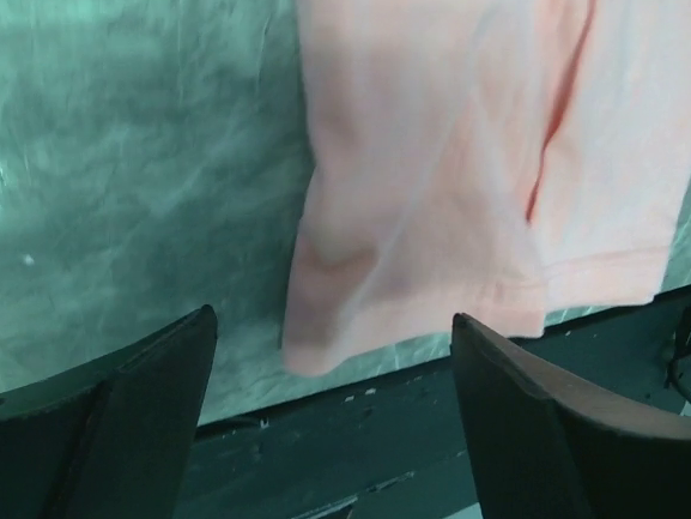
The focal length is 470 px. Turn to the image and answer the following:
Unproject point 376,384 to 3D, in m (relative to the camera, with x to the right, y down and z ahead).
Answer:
(0.015, 0.059, 0.222)

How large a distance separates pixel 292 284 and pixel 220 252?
0.030 meters

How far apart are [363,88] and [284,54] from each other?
0.098 ft

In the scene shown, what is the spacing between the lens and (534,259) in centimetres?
21.3

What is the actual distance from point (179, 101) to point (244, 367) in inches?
4.03

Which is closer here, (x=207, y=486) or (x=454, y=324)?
(x=454, y=324)

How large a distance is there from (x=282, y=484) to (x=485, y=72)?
19.9 cm

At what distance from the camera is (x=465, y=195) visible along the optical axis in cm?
19.9

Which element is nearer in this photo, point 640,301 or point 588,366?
point 640,301

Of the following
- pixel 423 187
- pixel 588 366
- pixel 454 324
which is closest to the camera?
pixel 454 324

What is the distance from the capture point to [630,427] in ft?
0.197

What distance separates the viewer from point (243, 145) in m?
0.153

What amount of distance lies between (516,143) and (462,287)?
0.066m

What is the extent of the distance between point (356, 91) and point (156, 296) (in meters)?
0.098

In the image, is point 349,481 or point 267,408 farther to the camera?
point 349,481

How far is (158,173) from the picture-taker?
0.476 ft

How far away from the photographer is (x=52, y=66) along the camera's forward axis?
123 mm

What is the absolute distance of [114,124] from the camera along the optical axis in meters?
0.135

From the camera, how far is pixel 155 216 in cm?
14.9

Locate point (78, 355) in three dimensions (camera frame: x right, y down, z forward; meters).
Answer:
(-0.090, 0.032, 0.156)

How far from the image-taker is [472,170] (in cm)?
19.6

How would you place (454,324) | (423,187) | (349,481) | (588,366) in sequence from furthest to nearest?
1. (588,366)
2. (349,481)
3. (423,187)
4. (454,324)

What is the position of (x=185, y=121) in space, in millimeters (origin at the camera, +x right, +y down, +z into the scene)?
(-48, -42, 142)
